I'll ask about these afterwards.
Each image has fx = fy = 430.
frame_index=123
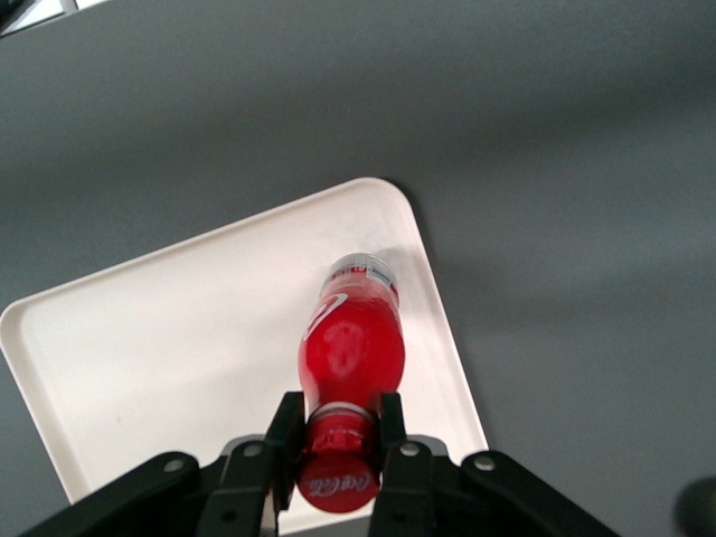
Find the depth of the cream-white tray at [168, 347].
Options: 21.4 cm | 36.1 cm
36.1 cm

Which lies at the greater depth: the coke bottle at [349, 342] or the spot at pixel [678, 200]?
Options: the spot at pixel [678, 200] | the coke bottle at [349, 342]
the spot at pixel [678, 200]

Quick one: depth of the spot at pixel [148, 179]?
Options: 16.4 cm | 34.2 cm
34.2 cm

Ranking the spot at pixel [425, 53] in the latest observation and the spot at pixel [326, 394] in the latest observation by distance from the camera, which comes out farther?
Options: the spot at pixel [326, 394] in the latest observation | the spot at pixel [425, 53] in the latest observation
the spot at pixel [425, 53] in the latest observation

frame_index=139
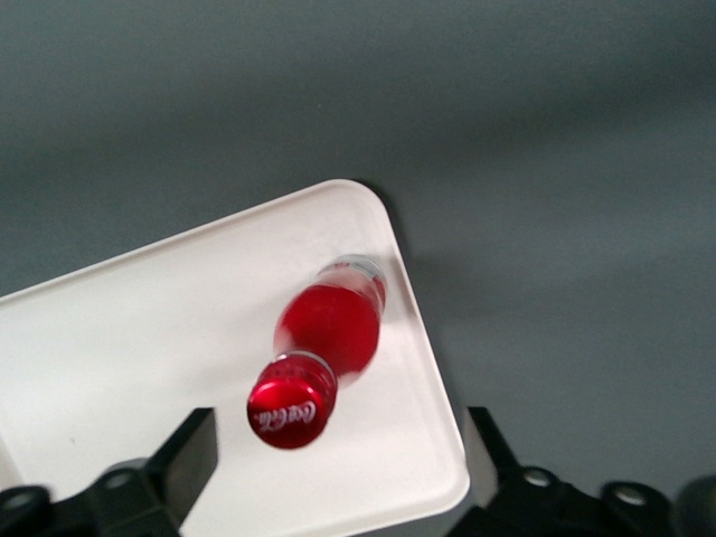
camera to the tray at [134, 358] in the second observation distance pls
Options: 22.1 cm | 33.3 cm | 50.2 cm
33.3 cm

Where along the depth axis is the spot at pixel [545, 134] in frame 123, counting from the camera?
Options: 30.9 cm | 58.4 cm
30.9 cm

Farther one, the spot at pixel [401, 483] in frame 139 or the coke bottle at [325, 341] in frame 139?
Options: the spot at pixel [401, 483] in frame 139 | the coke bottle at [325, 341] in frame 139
the spot at pixel [401, 483] in frame 139

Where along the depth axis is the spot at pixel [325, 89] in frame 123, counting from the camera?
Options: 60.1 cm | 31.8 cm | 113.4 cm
31.8 cm

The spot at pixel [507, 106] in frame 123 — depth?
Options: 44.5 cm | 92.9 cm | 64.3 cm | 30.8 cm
30.8 cm

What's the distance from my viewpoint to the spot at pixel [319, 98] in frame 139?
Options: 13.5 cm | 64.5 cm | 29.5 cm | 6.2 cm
29.5 cm

